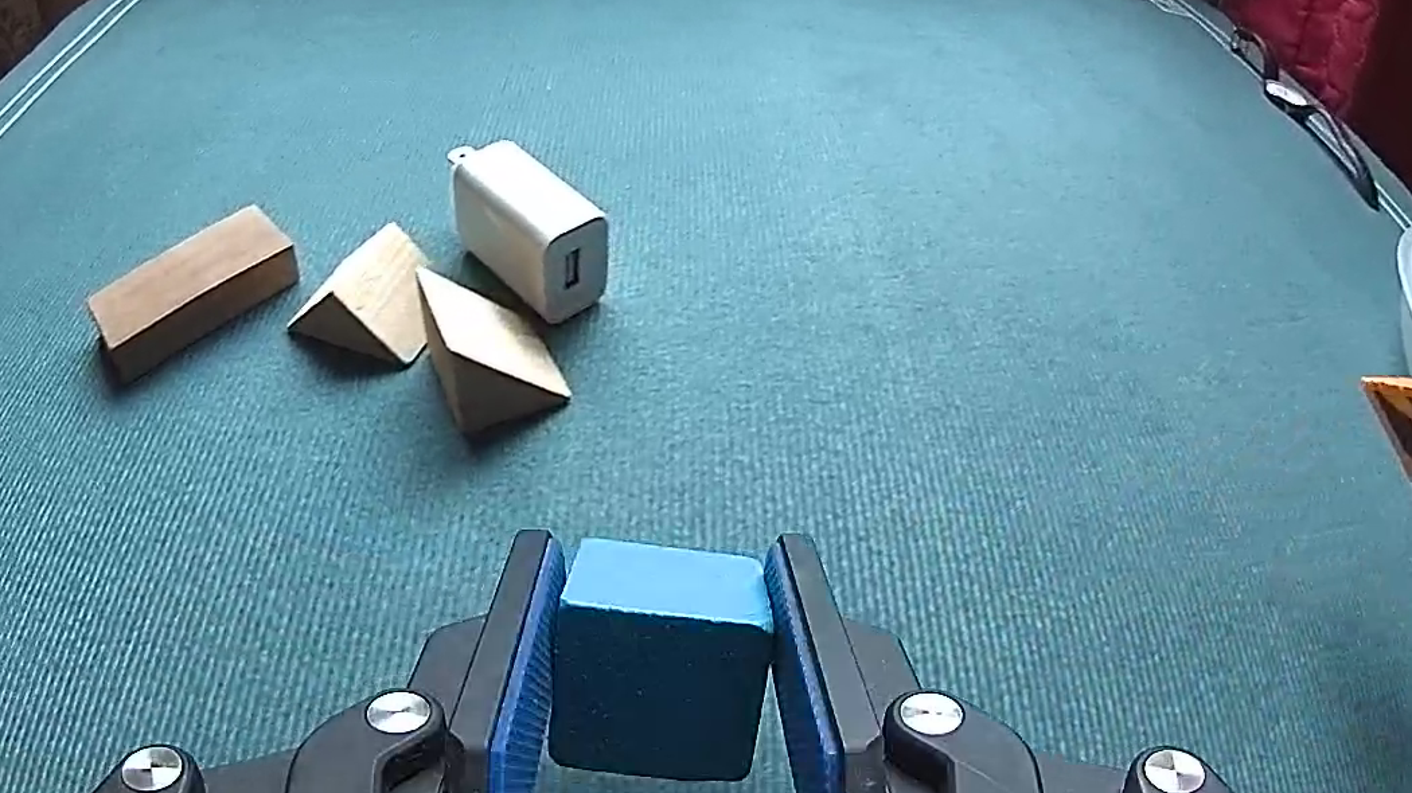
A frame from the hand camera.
Q: In the wrist camera's frame, what's the left/right, up/down and forward/back translation from the white charger seen at column 547, row 245 to the blue block seen at column 659, row 639? (in centimeters)
A: 2.6 cm to the right, 6.2 cm down, 8.9 cm back
Q: which way does the brown wooden block seen at column 226, row 269 need to move to get to the white charger? left or right?
A: Right
Q: Relative to the photo, should the blue block seen at column 659, row 639 be pushed down or up so it arrives at the brown wooden block seen at column 226, row 269?
A: Up
